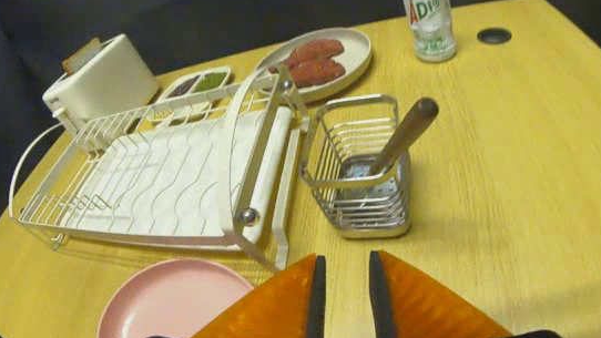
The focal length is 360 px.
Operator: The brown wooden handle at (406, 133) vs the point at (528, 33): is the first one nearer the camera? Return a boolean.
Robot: True
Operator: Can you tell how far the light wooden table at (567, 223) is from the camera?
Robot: 23.0 cm
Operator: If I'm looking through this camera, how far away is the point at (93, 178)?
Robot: 54.4 cm
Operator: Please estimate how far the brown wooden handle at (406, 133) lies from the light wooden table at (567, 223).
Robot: 17.5 cm
